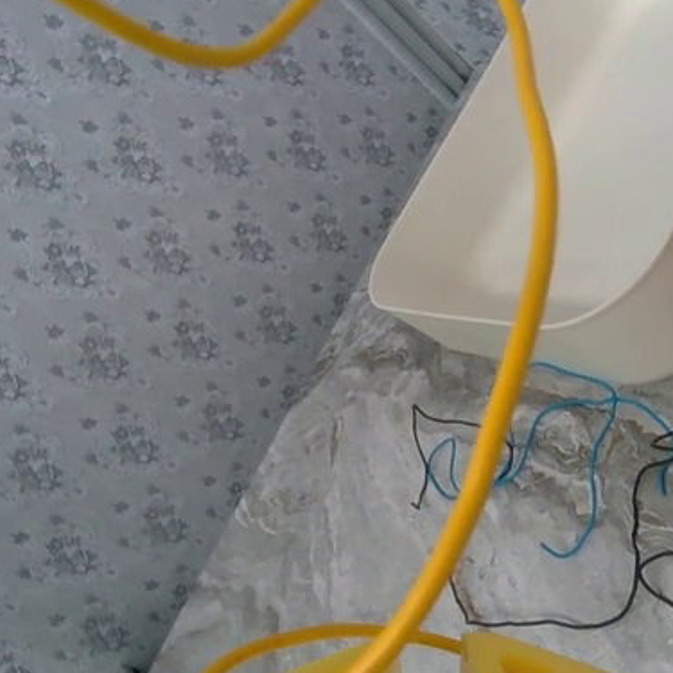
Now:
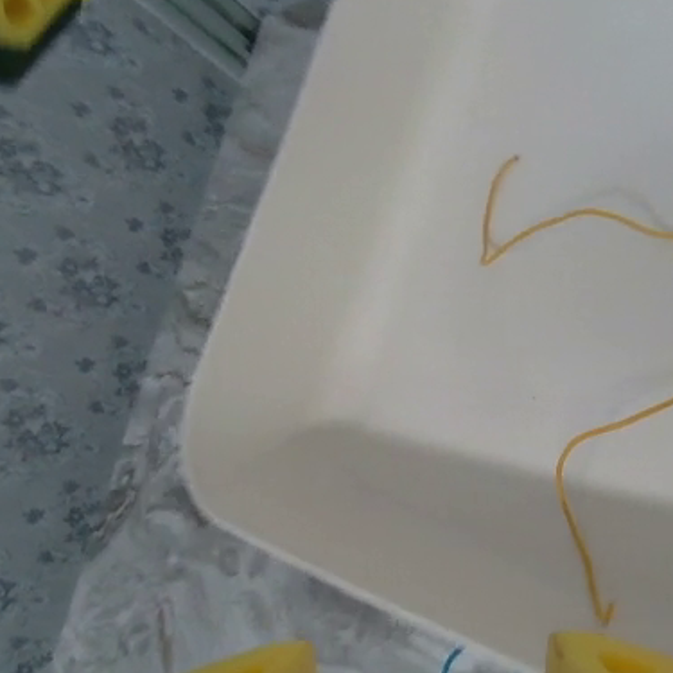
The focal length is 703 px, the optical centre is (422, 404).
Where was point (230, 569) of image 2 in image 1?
[385, 393]
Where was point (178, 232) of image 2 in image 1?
[393, 211]
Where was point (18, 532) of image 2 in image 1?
[252, 389]
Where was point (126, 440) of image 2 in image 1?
[333, 331]
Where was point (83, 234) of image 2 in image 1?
[331, 200]
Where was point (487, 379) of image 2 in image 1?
[563, 258]
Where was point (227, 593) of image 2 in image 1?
[379, 406]
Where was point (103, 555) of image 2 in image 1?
[304, 400]
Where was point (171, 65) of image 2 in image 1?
[408, 97]
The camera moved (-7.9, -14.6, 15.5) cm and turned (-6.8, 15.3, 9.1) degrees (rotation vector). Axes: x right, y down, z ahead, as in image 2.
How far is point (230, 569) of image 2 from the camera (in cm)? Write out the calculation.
Same point in image 1: (385, 393)
Lens distortion: small
Without the rotation = (385, 393) rotated by (6.8, -15.3, -9.1) degrees = (180, 328)
Disparity in y = 328 - 569 = -241 px
Pixels from centre = 328 - 404 = -76 px
Depth = (focal length × move down - pixels from centre × move ahead) / disparity = (703 × (-14.6) - (-76) × 15.5) / (-241) = (-10263.8 - (-1178)) / (-241) = -9085.8 / (-241) = 37.7 cm
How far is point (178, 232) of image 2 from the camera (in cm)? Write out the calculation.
Same point in image 1: (393, 211)
Lens distortion: small
Without the rotation = (393, 211) rotated by (6.8, -15.3, -9.1) degrees = (152, 128)
Disparity in y = 128 - 232 = -104 px
Pixels from centre = 128 - 404 = -276 px
Depth = (focal length × move down - pixels from centre × move ahead) / disparity = (703 × (-14.6) - (-276) × 15.5) / (-104) = (-10263.8 - (-4278)) / (-104) = -5985.8 / (-104) = 57.6 cm
